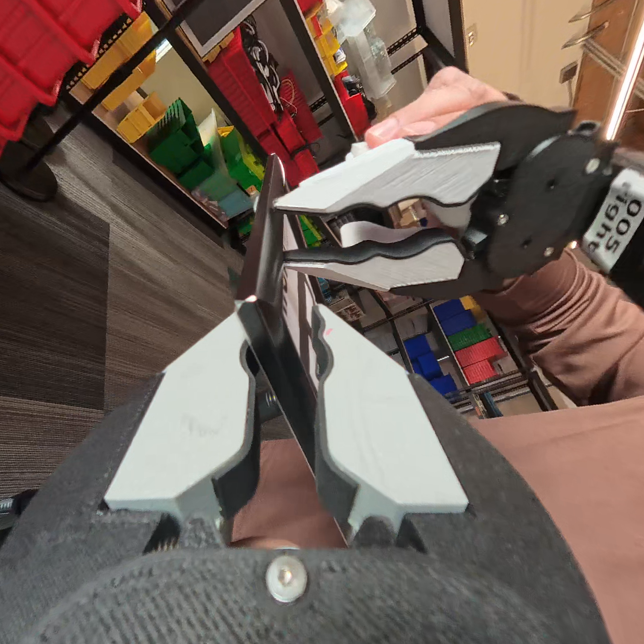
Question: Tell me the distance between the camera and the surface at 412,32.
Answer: Roughly 7.8 feet from the viewpoint.

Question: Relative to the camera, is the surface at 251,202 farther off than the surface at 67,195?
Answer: Yep.

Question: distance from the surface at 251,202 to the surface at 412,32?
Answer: They're about 4.8 feet apart.

